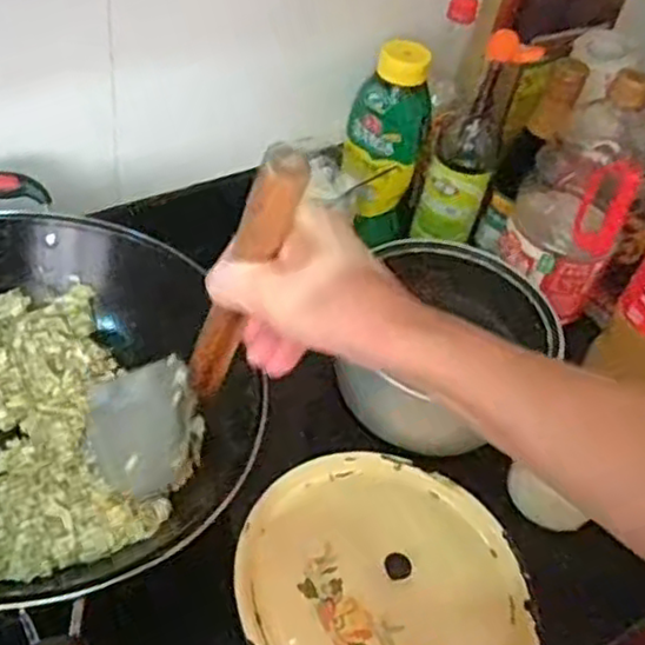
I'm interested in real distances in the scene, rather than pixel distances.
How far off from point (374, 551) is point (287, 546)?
80mm

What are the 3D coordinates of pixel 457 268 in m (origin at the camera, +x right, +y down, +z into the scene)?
(0.138, -0.056, 0.834)

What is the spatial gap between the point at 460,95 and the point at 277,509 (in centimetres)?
52.4

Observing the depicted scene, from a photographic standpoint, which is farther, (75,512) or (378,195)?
(378,195)

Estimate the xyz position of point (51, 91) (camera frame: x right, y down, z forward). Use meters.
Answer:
(-0.288, -0.246, 0.810)

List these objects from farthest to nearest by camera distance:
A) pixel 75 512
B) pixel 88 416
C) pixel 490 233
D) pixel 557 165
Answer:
1. pixel 490 233
2. pixel 557 165
3. pixel 88 416
4. pixel 75 512

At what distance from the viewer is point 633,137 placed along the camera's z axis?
78.1cm

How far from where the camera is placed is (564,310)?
84.0cm

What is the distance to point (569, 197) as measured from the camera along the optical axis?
2.716 feet

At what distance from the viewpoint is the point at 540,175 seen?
83.3 centimetres

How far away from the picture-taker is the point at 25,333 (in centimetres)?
66.0

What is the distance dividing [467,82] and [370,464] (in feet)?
1.507

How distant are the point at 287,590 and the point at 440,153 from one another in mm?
485

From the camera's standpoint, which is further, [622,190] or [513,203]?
[513,203]

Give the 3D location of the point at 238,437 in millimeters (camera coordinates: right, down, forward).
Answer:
(-64, 86, 594)

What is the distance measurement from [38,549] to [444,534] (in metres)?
0.363

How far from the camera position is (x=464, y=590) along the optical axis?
0.700m

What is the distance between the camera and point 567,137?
2.675 ft

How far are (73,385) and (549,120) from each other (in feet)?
1.778

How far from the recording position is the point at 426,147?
0.877 m

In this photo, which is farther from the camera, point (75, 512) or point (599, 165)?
point (599, 165)

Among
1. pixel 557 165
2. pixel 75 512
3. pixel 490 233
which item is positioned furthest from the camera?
pixel 490 233

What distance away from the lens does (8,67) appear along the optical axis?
0.786 meters
